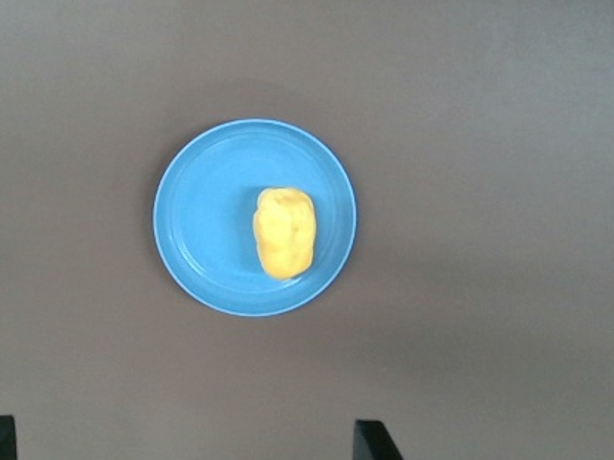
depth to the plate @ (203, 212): 58 centimetres.
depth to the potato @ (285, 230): 53 centimetres.
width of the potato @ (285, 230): 6 centimetres.
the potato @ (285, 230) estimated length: 9 centimetres.
